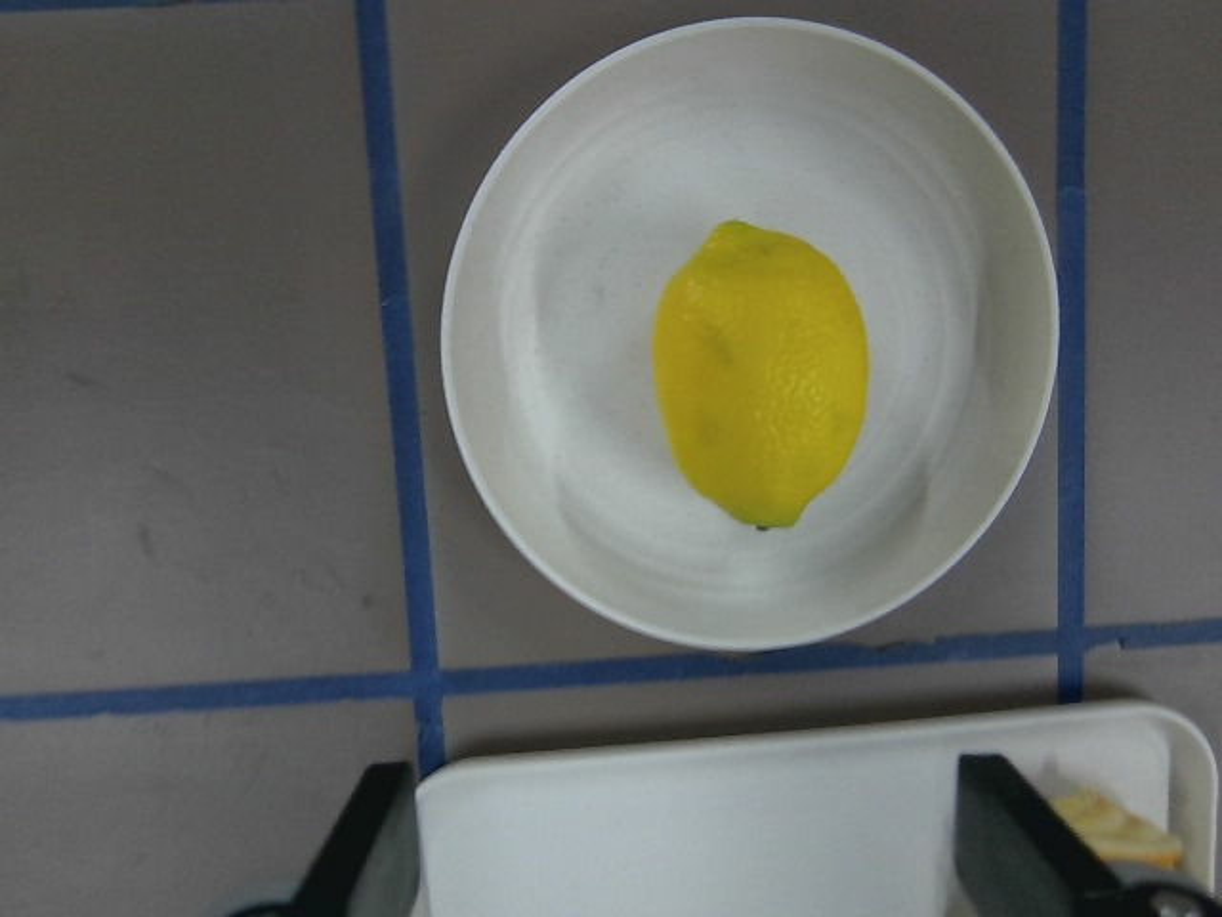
The estimated width of the bowl is 196 mm.
The camera sees the bowl at a depth of 292 mm.
